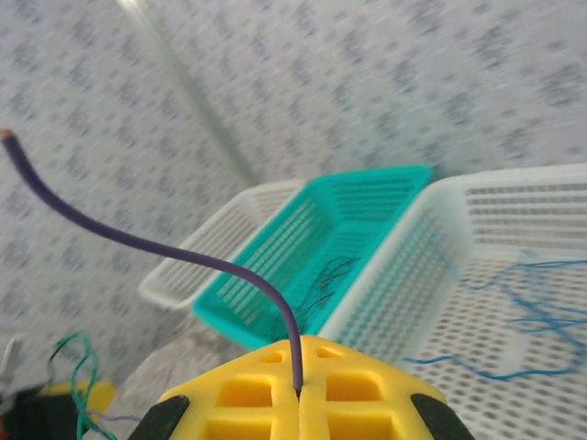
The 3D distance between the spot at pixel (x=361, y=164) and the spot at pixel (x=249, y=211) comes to 34 cm.
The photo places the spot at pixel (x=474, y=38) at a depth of 41 cm.
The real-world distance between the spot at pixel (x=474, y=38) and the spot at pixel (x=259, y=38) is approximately 35 cm.
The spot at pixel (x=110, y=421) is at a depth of 59 cm.
